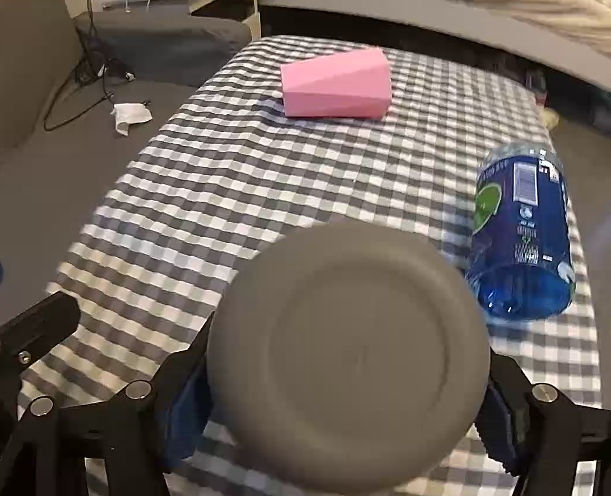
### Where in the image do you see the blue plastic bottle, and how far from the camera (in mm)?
(522, 234), 168 mm

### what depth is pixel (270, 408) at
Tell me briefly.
Depth: 74 mm.

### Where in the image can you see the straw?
I can't tell, because I don't see any straw.

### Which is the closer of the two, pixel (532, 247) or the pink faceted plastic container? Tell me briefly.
Looks like pixel (532, 247).

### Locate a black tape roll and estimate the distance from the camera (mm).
I can't see the black tape roll here.

